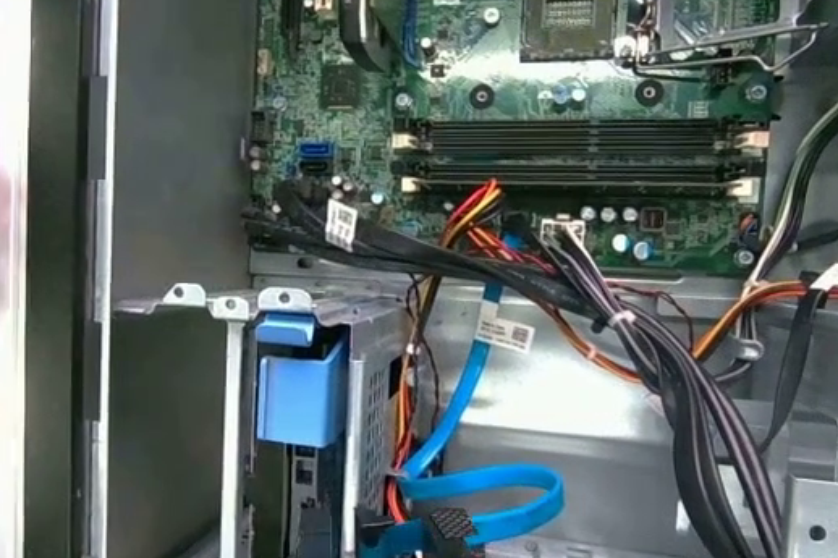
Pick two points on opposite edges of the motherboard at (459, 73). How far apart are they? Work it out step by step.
True span ~ 24.3 cm
Edge pixels: (256, 65), (775, 87)
Span in pixels = sqrt((775 - 256)**2 + (87 - 65)**2) = 519 px
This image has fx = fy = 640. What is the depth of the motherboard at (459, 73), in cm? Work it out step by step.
Depth = focal length * true span / span in pixels = 640 * 24.3 / 519 = 30.0 cm
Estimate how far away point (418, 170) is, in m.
0.306
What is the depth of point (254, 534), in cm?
20.6
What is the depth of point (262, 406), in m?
0.196
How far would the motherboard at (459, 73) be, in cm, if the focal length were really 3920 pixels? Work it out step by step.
Depth = focal length * true span / span in pixels = 3920 * 24.3 / 519 = 183.5 cm
